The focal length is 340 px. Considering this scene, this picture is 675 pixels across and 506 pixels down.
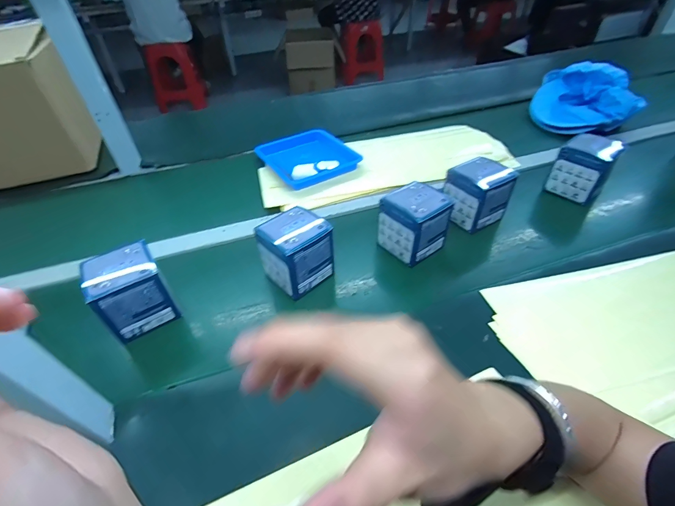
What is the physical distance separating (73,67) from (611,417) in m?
0.895

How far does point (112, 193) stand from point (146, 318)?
415 mm

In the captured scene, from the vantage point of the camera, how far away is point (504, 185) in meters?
0.556

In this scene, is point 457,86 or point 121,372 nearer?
point 121,372

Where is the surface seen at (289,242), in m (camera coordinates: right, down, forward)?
(-0.065, -0.014, 0.445)

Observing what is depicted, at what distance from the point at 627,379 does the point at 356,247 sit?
59.2cm

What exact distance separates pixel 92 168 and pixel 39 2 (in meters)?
0.306

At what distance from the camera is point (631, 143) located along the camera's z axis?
905mm

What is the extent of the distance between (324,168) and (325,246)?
0.276m

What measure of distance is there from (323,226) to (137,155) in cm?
52.9

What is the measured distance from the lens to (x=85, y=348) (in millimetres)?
502

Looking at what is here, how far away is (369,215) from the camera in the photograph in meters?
0.629

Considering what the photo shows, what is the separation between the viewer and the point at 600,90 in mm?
864

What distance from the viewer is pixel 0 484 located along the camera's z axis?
0.246 ft

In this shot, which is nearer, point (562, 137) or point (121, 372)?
point (121, 372)

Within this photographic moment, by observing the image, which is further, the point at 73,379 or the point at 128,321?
the point at 128,321

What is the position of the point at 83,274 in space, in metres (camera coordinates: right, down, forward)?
(-0.311, 0.026, 0.409)

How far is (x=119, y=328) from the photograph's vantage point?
428 millimetres

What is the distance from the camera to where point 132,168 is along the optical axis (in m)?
0.741

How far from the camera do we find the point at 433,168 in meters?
0.865

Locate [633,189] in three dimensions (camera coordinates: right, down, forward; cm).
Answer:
(81.2, -17.4, 95.0)

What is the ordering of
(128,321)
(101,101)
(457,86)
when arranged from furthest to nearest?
(457,86) → (101,101) → (128,321)

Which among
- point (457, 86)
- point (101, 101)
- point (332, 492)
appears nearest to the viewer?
point (332, 492)
